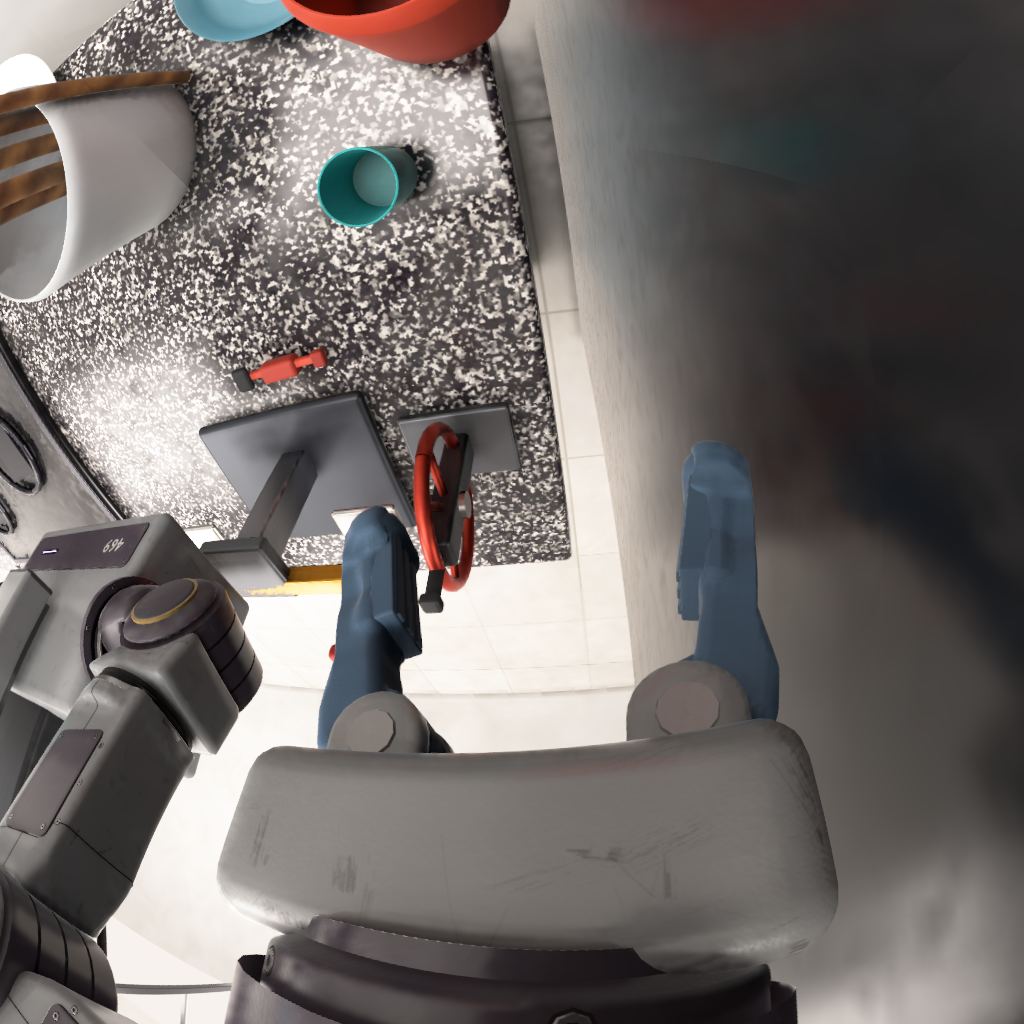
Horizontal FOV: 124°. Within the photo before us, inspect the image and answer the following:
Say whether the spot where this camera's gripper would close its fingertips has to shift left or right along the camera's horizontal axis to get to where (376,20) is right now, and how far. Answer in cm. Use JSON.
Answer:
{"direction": "left", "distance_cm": 8.3}

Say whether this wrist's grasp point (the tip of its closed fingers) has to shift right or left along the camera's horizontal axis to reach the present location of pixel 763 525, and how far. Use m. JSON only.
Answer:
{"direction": "right", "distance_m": 0.071}

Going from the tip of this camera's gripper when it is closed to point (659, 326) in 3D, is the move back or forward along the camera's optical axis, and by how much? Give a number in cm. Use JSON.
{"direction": "forward", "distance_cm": 12.9}

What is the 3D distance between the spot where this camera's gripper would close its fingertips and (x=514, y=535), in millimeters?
600

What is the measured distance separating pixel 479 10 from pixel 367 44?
7.9 cm

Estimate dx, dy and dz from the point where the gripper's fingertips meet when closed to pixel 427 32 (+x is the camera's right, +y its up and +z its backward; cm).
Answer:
(-6.1, 30.2, -6.2)

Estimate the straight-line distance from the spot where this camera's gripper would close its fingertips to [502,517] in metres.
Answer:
0.571

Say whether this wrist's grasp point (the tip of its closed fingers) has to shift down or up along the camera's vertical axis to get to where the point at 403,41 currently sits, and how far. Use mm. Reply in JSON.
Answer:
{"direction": "up", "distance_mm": 305}

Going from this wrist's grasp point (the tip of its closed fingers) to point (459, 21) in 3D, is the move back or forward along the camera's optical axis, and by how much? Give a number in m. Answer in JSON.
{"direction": "forward", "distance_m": 0.064}

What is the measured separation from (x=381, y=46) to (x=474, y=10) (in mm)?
68

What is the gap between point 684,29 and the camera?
89 millimetres

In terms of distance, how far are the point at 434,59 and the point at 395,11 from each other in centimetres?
15.9

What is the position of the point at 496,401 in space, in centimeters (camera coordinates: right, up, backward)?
(-1.8, 13.1, -55.0)

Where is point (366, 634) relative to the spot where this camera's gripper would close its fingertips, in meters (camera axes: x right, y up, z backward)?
(-0.038, -0.027, 0.030)

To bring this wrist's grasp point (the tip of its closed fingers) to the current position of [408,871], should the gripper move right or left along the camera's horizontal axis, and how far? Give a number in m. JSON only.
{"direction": "left", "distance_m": 0.018}

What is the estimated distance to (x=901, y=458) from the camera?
61 mm

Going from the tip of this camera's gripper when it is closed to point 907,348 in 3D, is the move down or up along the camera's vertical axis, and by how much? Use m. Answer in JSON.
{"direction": "up", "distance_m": 0.025}

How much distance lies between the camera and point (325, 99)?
296 millimetres

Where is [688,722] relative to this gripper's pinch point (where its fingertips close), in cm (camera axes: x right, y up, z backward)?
(1.7, -3.0, 6.6)

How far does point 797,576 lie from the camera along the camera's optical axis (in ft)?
0.358
